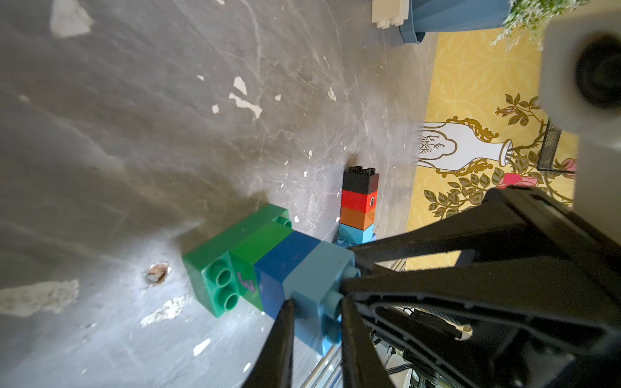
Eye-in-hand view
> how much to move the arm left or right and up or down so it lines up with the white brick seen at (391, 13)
Right: 3.4 inches and up: 5.5 inches
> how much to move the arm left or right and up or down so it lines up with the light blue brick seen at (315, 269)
Right: 0.1 inches and up: 0.5 inches
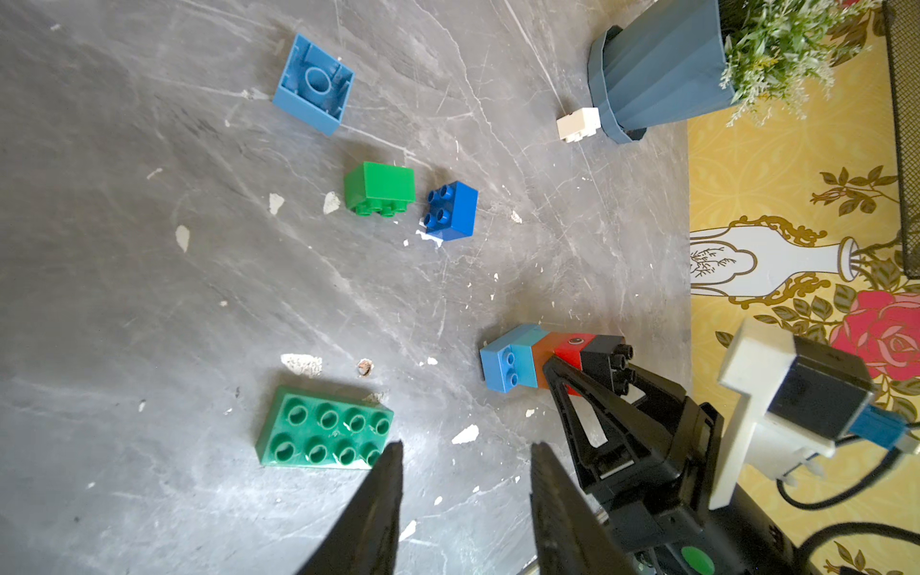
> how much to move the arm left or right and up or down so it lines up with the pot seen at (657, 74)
Right: 8.3 inches and up: 4.6 inches
